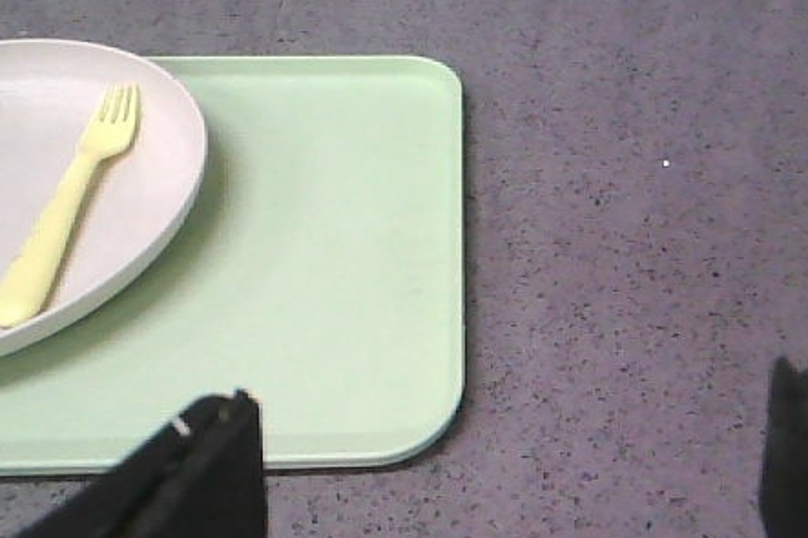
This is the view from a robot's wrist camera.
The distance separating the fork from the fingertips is 0.351 m.
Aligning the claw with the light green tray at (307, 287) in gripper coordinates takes 0.087 m to the left and 0.105 m down.
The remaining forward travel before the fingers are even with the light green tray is 0.268 m.
